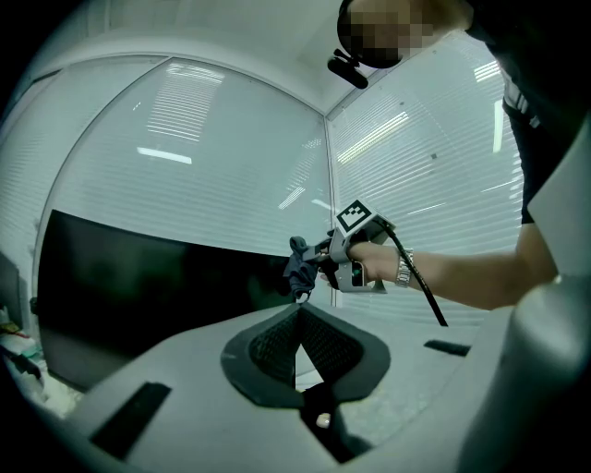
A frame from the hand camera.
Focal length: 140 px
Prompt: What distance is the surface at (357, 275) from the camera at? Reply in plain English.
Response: Maybe 8.3 in.

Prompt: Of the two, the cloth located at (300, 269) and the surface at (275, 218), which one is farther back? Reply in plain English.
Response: The surface at (275, 218).

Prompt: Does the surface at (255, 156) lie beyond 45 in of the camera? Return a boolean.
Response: false

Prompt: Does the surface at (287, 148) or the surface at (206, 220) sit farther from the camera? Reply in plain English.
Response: My answer is the surface at (287, 148).

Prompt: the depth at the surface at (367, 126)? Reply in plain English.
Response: Roughly 24.0 in.

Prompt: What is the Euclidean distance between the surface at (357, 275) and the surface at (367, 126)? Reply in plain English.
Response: About 33.3 in apart.

